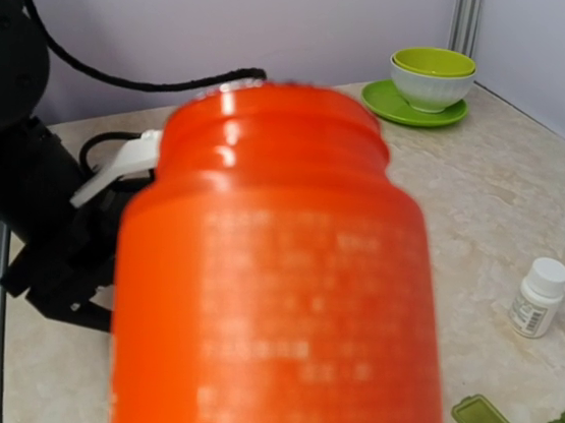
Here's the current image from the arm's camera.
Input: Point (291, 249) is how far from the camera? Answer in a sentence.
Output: From where the picture was taken, point (291, 249) is about 6.1 centimeters away.
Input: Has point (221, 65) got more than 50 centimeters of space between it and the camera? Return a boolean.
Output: True
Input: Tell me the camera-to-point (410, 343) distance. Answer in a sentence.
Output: Point (410, 343) has a depth from the camera of 6.5 centimeters.
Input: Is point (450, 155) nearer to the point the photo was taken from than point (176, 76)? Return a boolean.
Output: True
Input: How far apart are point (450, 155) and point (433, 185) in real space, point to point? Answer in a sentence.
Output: The vector from point (450, 155) to point (433, 185) has a length of 8.2 centimeters.
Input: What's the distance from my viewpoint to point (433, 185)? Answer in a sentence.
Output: From where the picture was taken, point (433, 185) is about 56.3 centimeters away.
